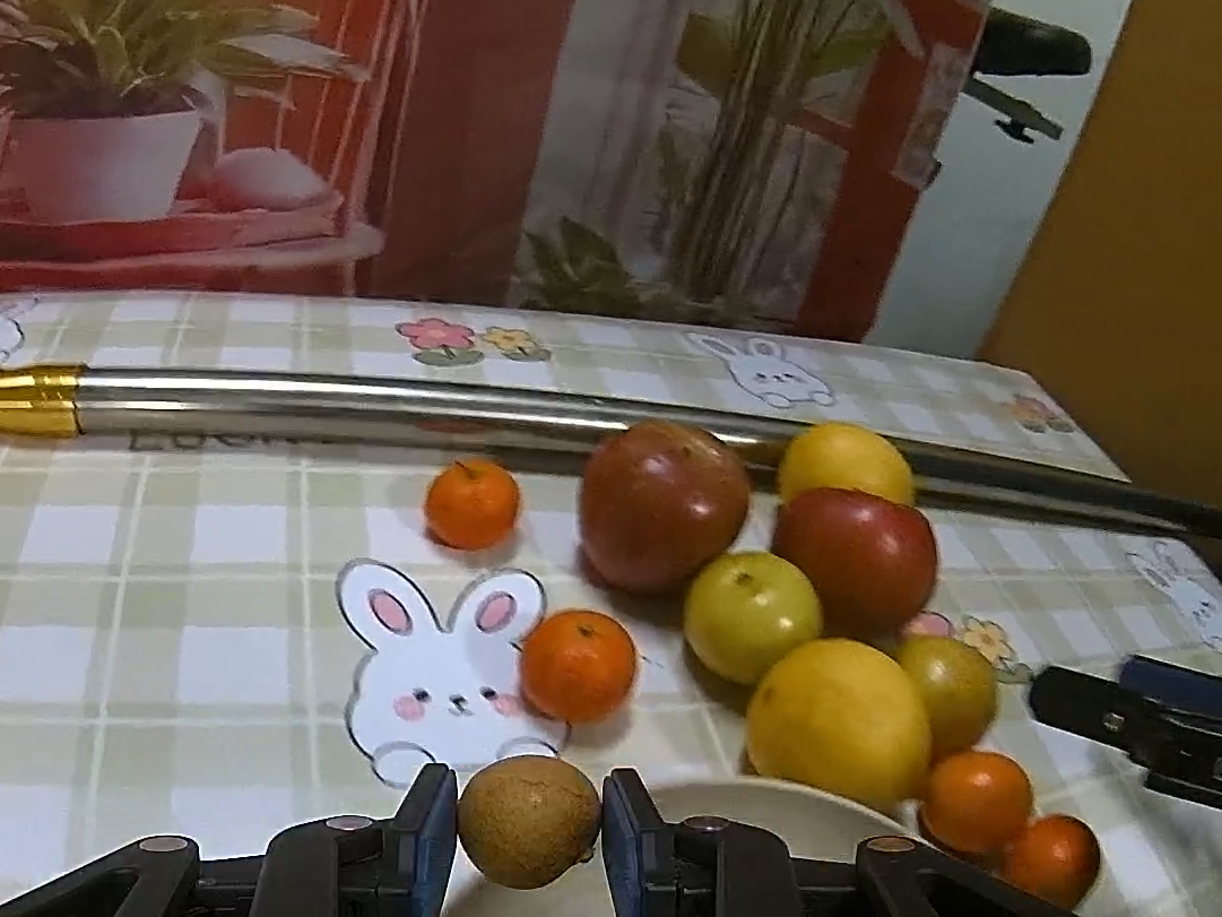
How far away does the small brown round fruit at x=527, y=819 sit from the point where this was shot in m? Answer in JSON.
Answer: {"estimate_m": 0.141}
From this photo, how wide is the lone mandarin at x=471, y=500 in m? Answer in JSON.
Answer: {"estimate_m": 0.037}
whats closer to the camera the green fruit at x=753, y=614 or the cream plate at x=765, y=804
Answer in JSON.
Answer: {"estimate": "cream plate"}
